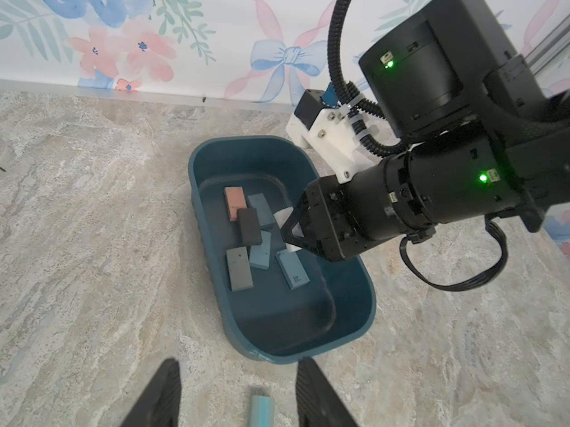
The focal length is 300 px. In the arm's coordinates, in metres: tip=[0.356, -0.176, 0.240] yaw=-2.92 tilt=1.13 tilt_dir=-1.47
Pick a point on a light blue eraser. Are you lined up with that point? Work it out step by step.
Light blue eraser: pixel (257, 200)
Where the gripper would land if lowered straight down: (176, 417)
Offset right in the image ≈ 0.077 m
Offset up in the image ≈ 0.223 m
Image right, in the arm's axes = (cos(yaw), sin(yaw)) = (cos(-2.92), sin(-2.92)) = (-0.976, -0.220)
Image up, in the arm's axes = (-sin(yaw), cos(yaw)) = (0.220, -0.976)
Move = offset right × image right + offset up × image up = 0.077 × (-0.976, -0.220) + 0.223 × (0.220, -0.976) = (-0.026, -0.235) m
Goal = tip + move = (0.356, -0.176) + (-0.026, -0.235) = (0.330, -0.411) m
Length of the move = √((-0.026)² + (-0.235)²) = 0.236 m
Lined up (within 0.02 m)? 0.236 ≥ 0.02, so no
